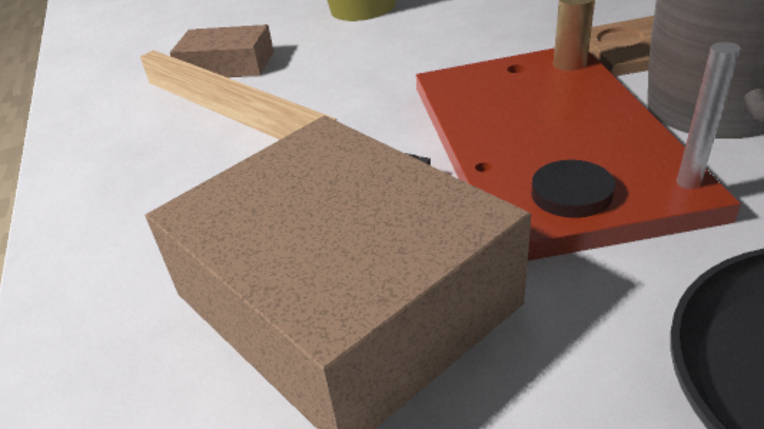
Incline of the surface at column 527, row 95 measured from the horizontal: 0 degrees
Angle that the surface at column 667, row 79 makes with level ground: 84 degrees
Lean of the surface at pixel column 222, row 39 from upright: 90 degrees
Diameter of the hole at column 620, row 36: 3.0 cm
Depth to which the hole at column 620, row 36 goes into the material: 0.3 cm
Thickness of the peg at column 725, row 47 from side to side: 1.1 cm
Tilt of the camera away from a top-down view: 52 degrees
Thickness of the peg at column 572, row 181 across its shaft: 3.9 cm
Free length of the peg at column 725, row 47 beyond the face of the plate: 7.0 cm
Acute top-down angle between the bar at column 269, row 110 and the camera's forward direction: 45 degrees
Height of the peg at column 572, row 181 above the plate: 0.8 cm
